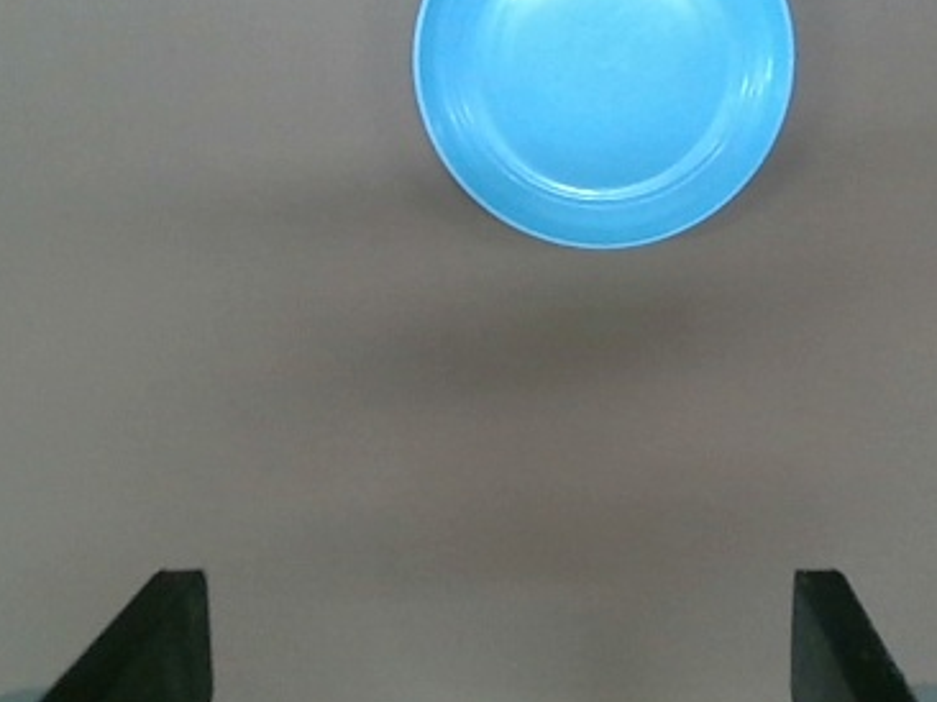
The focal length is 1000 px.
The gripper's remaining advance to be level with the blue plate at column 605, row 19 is 37.7 centimetres.
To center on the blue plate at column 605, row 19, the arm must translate right.
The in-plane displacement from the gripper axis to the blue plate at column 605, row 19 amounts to 3.1 centimetres right and 13.4 centimetres up.
